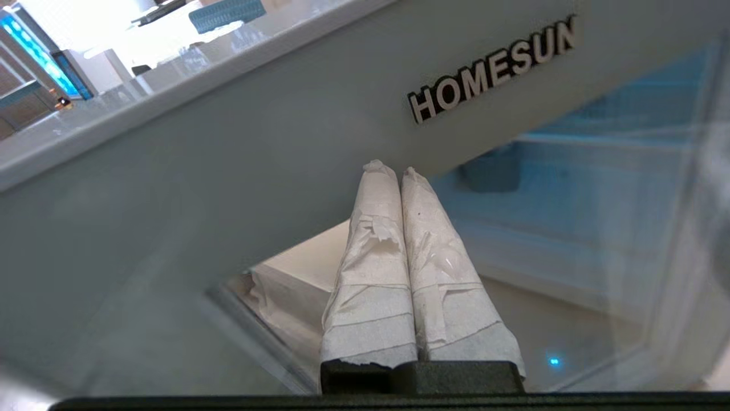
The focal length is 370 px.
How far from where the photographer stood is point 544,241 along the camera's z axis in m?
0.507

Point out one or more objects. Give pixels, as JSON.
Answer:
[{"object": "HOMESUN lettering", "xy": [493, 67]}]

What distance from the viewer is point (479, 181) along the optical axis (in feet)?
1.981

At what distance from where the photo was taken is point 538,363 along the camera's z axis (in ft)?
1.477

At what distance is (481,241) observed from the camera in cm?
55.0

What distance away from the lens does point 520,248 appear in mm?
516

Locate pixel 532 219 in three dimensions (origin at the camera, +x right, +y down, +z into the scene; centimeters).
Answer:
(24.2, 2.0, 53.9)

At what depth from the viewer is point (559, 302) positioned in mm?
474

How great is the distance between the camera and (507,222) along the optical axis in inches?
21.82

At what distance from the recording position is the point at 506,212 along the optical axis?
1.865 ft
